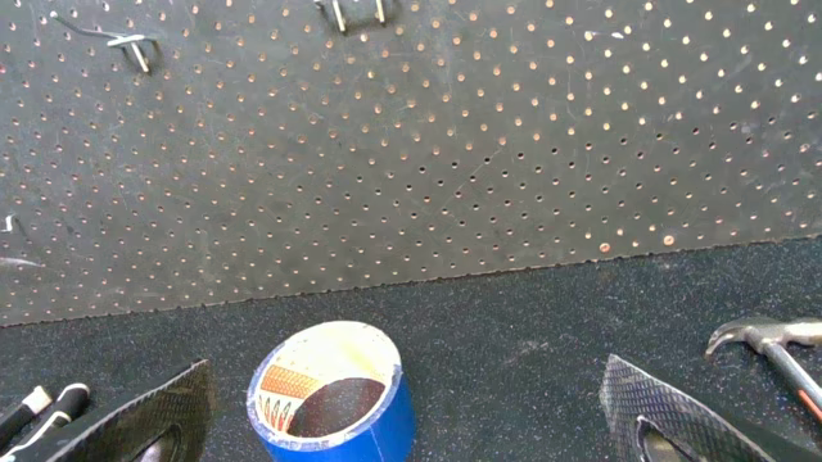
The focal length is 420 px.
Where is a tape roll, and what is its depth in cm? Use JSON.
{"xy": [329, 408], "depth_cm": 27.4}
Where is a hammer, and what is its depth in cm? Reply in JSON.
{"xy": [766, 333], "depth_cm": 25.6}
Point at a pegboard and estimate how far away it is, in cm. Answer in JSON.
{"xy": [489, 135], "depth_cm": 31.5}
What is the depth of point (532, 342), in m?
0.295
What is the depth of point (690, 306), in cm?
29.6
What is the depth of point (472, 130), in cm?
31.4
